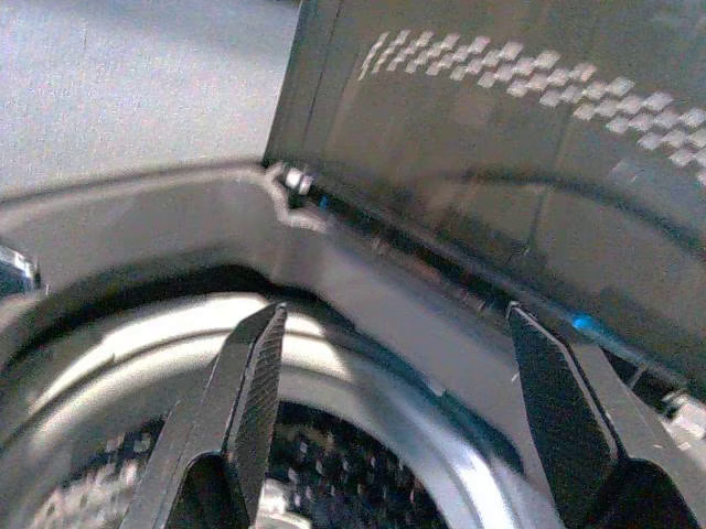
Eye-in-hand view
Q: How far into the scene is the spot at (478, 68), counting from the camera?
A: 31.4 centimetres.
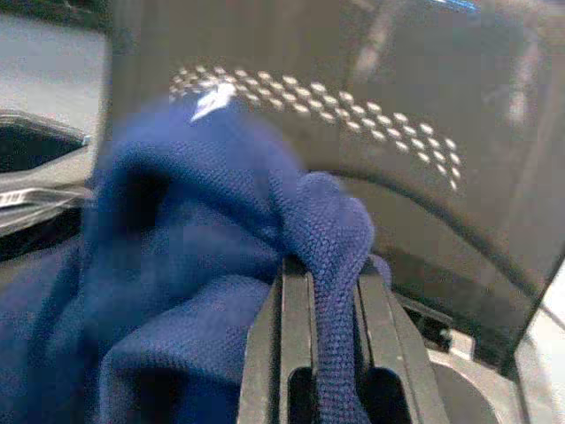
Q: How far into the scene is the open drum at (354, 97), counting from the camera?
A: 29.4 centimetres.
